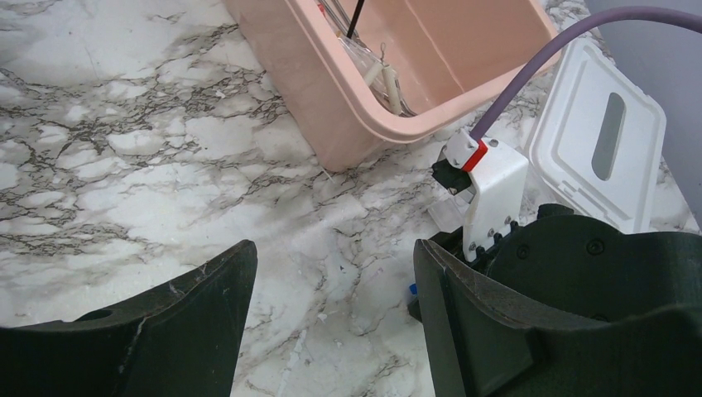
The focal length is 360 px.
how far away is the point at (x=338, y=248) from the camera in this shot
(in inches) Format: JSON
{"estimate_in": 13.1}
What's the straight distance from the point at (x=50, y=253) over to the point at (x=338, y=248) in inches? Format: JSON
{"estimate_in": 8.6}
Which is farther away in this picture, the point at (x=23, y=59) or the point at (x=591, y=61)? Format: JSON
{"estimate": "point at (x=591, y=61)"}
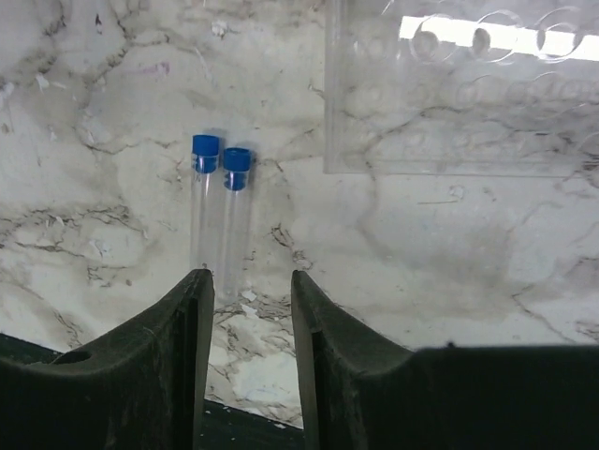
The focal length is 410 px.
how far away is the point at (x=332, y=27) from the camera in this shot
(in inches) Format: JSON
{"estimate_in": 6.8}
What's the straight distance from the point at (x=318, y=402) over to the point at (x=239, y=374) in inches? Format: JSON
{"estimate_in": 7.4}
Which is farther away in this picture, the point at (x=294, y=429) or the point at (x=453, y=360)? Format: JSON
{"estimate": "point at (x=294, y=429)"}
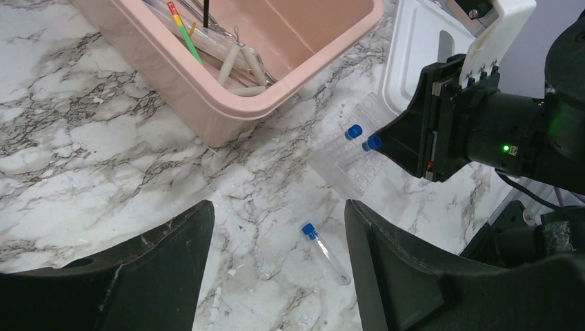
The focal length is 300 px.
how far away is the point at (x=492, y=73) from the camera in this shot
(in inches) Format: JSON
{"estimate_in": 9.3}
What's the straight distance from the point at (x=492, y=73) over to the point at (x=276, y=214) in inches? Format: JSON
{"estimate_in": 9.6}
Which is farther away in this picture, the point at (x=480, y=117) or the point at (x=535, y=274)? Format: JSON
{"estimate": "point at (x=480, y=117)"}
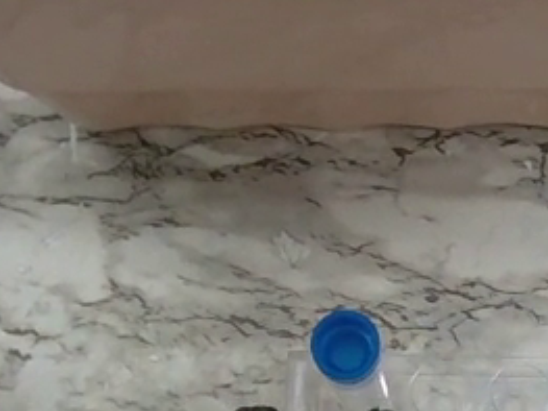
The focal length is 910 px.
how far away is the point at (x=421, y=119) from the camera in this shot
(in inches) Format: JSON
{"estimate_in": 9.8}
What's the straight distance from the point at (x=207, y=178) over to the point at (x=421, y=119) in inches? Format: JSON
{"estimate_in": 2.6}
